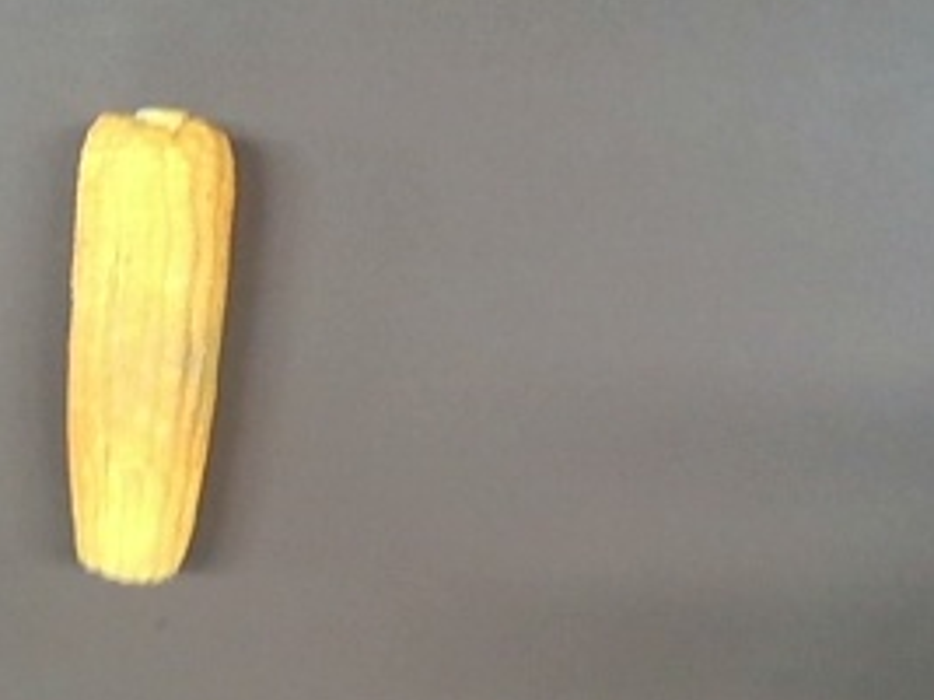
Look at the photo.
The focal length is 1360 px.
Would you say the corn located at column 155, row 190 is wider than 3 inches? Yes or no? no
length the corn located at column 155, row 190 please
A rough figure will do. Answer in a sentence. The estimated length of the corn located at column 155, row 190 is 16 centimeters.
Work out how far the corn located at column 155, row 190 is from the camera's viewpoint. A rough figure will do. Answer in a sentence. From the lens, the corn located at column 155, row 190 is about 42 centimeters away.
